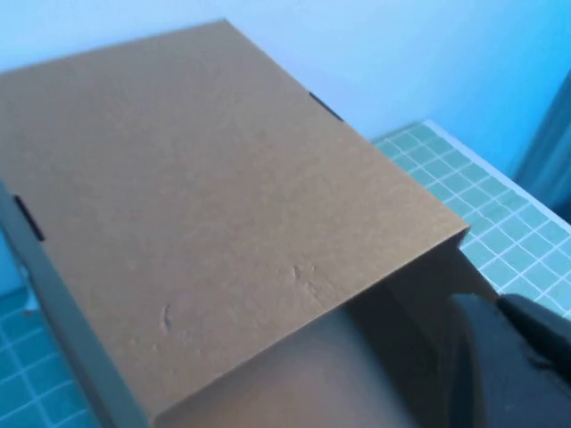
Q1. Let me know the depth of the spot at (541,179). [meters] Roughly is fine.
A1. I'd estimate 1.22 meters.

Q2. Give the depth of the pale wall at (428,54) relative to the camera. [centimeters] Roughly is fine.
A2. The camera is 78 centimeters from the pale wall at (428,54).

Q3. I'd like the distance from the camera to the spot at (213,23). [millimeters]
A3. Roughly 565 millimeters from the viewpoint.

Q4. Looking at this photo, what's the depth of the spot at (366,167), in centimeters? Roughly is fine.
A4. Roughly 45 centimeters.

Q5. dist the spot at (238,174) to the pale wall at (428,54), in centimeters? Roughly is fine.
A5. 48 centimeters or so.

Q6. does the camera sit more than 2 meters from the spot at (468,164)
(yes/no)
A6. No.

